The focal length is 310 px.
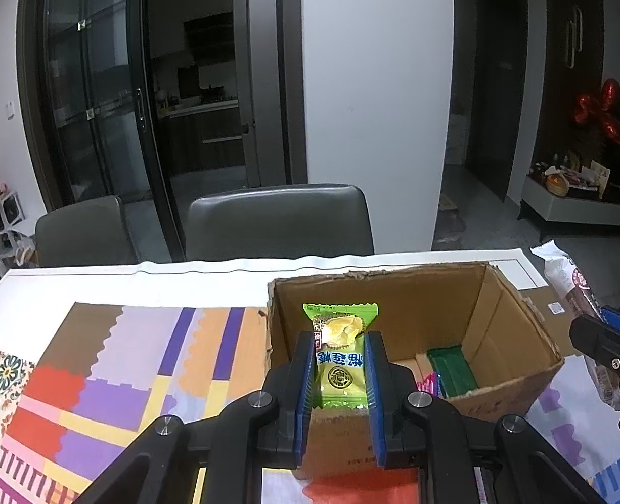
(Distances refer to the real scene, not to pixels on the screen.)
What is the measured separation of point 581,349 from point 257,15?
4.929ft

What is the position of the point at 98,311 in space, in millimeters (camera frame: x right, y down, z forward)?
(-415, 110, 497)

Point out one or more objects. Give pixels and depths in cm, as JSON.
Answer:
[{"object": "tablecloth", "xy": [105, 374], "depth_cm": 37.5}, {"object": "open cardboard box", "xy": [504, 318], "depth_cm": 26.9}, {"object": "small green candy packet", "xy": [340, 364], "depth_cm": 11.4}]

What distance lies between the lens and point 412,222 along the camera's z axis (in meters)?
1.42

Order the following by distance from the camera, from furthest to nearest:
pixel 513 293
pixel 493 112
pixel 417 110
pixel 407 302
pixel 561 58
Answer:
pixel 493 112 > pixel 561 58 > pixel 417 110 > pixel 407 302 > pixel 513 293

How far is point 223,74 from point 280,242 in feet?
10.55

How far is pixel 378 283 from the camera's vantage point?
299mm

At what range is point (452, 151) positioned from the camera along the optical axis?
3.12 metres

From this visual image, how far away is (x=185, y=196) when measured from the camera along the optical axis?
276.6cm

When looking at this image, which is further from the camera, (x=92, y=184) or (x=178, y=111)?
(x=178, y=111)

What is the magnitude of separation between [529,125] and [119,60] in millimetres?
2770

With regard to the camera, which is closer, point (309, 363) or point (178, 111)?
point (309, 363)

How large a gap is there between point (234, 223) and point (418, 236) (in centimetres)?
108.1

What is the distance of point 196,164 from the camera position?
321.6 centimetres

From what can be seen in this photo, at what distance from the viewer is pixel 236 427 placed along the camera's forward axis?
65 millimetres

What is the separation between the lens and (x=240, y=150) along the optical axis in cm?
313.0

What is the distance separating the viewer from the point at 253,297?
510 millimetres

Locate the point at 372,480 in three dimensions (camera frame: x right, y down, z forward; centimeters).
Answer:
(5.9, 23.4, 25.1)
